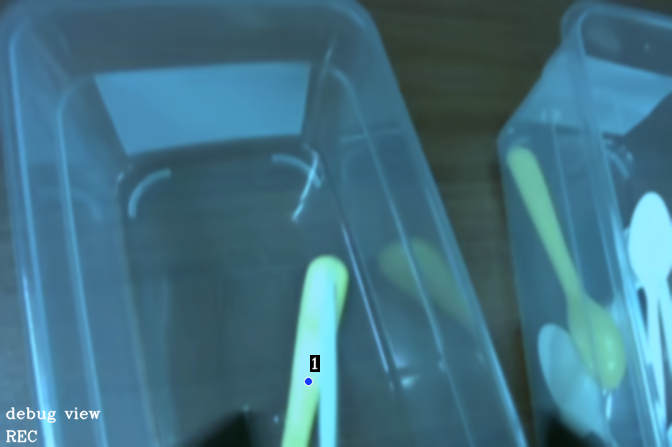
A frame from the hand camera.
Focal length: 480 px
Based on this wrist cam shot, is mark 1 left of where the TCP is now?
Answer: Yep
